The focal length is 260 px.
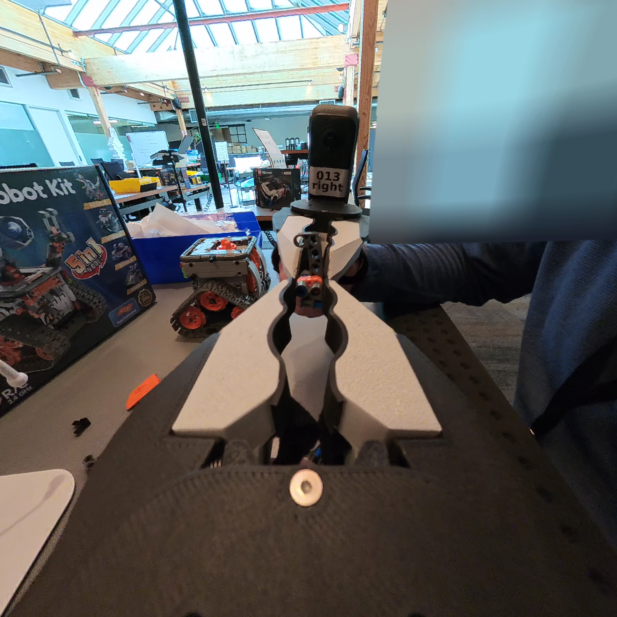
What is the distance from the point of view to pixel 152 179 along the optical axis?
258.1 centimetres

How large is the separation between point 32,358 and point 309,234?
36.8 cm

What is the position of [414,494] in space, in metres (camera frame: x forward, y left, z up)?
(0.048, -0.020, -0.035)

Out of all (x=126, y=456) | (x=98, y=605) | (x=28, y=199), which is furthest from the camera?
(x=28, y=199)

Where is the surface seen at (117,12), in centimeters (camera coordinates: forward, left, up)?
(476.6, 351.7, 545.8)

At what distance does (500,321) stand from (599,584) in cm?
194.9

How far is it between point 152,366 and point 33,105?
7.834 m

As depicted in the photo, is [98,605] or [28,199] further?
[28,199]

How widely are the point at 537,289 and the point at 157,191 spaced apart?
9.598ft

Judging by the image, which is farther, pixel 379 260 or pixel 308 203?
pixel 379 260

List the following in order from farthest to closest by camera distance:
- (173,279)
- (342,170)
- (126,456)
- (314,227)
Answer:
(173,279) → (342,170) → (314,227) → (126,456)

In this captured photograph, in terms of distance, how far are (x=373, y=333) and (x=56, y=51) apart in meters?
7.874

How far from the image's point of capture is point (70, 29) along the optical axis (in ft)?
15.831

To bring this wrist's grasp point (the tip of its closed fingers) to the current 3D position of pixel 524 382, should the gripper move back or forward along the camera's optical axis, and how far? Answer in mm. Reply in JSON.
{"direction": "forward", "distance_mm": 129}

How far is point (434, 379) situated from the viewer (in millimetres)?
76

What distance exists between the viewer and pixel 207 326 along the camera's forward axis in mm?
399

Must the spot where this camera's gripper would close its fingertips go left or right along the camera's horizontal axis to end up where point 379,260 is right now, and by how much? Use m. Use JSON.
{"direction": "right", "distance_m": 0.090}

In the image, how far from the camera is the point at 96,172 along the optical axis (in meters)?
0.370

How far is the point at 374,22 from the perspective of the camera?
9.575 ft

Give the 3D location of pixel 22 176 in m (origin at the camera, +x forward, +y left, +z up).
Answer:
(0.289, 0.320, 0.148)

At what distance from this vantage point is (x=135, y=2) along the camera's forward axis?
4695 millimetres

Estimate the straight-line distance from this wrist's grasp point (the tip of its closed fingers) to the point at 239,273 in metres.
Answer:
0.243

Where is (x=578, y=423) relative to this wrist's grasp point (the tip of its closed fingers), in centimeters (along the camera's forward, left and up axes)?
(6.3, -22.3, -11.1)

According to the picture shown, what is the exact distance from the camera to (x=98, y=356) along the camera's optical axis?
359 millimetres

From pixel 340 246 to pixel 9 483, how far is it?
33.4 cm

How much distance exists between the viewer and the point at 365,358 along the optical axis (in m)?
0.083

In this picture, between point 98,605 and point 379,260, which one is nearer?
point 98,605
